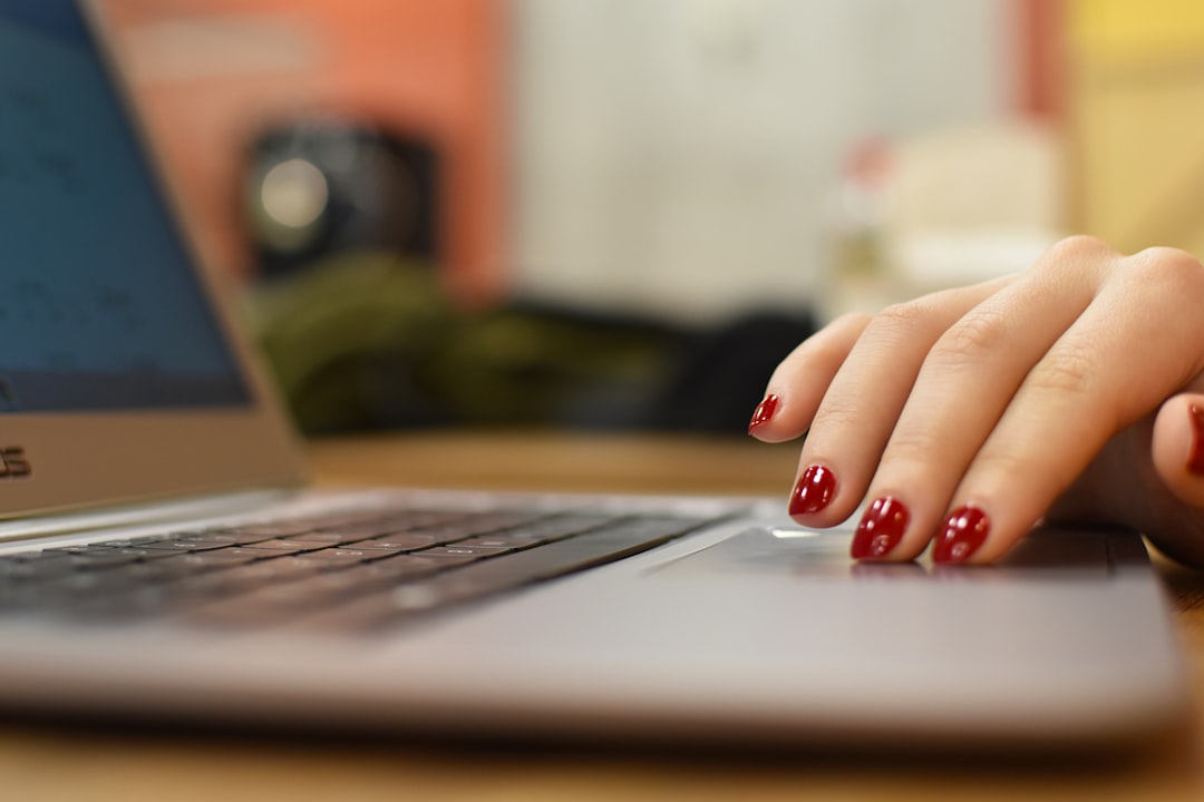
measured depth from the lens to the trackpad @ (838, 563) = 14 inches
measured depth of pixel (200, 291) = 19 inches
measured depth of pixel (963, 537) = 14 inches
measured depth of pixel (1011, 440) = 14 inches
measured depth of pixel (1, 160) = 17 inches
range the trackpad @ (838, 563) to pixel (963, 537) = 1 inch
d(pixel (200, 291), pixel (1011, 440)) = 9 inches
